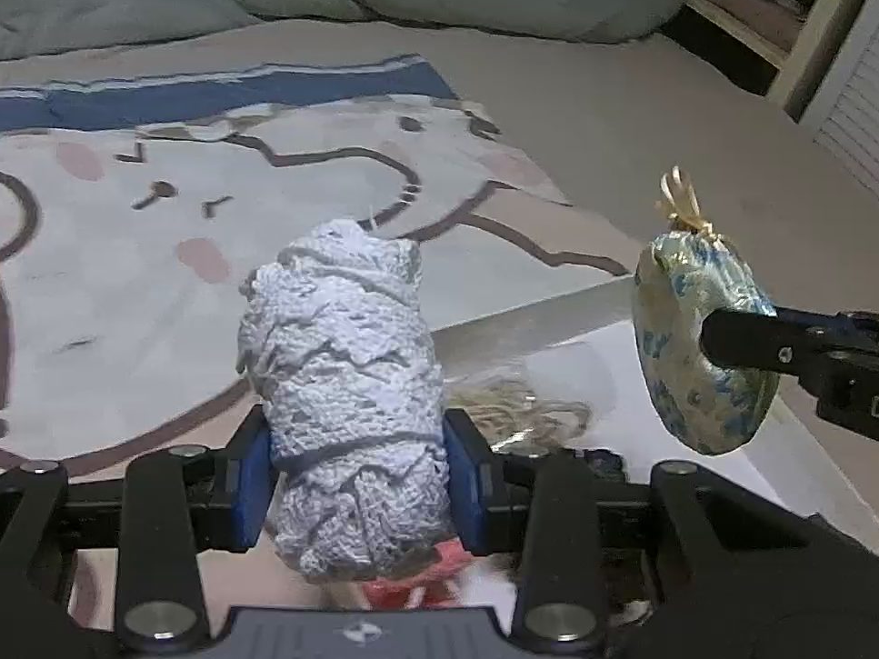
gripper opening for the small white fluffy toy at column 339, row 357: 1.4 inches.
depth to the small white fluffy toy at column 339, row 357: 5.2 inches.
